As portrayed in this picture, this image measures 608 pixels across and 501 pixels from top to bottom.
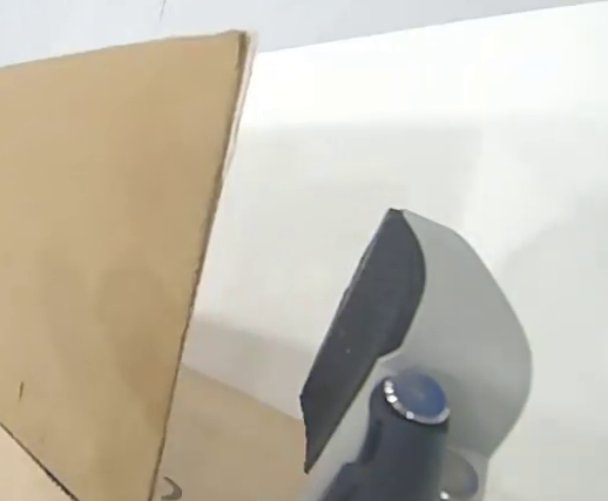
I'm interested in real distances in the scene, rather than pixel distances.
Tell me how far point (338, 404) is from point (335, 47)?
258 mm

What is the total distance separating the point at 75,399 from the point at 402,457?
96 millimetres

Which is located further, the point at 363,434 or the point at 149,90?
the point at 149,90

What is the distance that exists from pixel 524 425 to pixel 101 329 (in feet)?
0.538

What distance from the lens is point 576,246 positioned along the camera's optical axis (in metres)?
0.236

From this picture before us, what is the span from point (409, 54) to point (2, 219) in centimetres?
20.4

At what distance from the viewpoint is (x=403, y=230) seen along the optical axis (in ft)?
0.336

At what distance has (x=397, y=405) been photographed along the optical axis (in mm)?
81

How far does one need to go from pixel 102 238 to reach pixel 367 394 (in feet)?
0.277

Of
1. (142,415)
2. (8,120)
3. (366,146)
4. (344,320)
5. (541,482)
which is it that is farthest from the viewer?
(366,146)

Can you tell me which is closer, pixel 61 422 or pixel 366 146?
pixel 61 422

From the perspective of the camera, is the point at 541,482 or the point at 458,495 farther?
the point at 541,482

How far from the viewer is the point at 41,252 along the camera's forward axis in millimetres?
159

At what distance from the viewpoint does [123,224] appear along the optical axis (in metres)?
0.137

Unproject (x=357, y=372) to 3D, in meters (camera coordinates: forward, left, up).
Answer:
(0.090, -0.007, -0.018)

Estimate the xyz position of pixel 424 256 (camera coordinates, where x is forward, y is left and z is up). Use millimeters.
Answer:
(96, -17, -1)

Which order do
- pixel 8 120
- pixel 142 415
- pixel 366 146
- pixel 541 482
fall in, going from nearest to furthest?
pixel 142 415, pixel 8 120, pixel 541 482, pixel 366 146

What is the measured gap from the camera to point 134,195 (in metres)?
0.135

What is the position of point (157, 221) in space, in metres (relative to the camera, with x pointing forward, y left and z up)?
(0.129, 0.033, 0.005)

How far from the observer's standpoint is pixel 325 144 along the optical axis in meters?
0.301

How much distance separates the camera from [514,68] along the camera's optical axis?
0.257m

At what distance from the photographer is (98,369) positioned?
13.8 centimetres

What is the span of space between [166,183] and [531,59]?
0.184m
